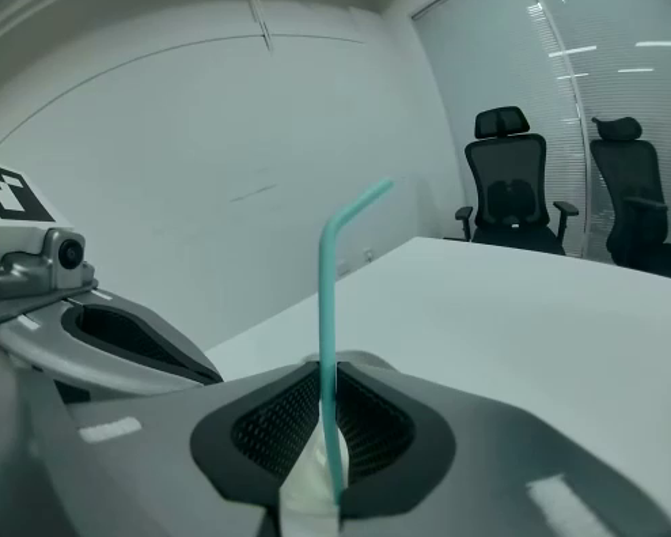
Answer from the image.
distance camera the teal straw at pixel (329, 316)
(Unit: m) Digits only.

0.105

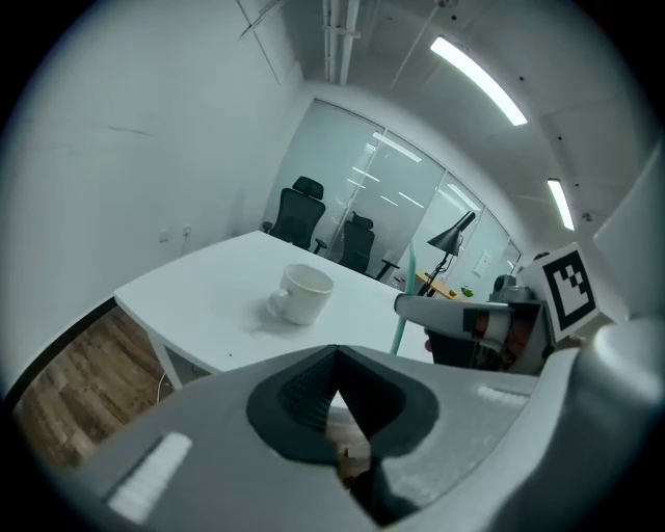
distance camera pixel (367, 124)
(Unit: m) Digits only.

1.655

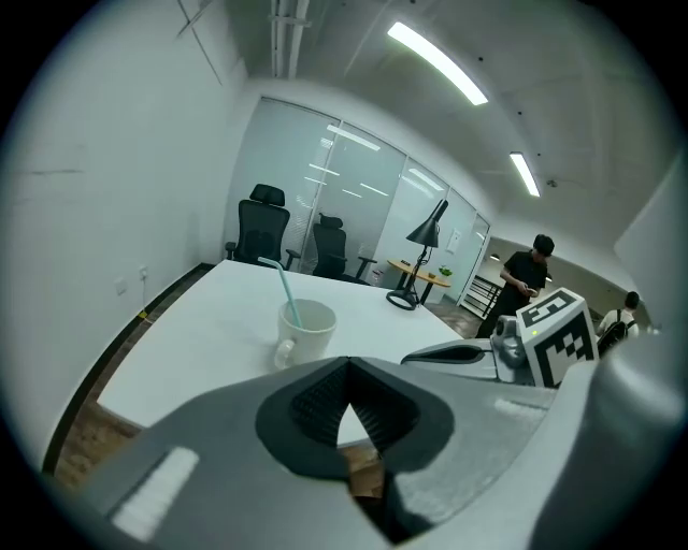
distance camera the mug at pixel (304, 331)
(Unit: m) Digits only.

0.214

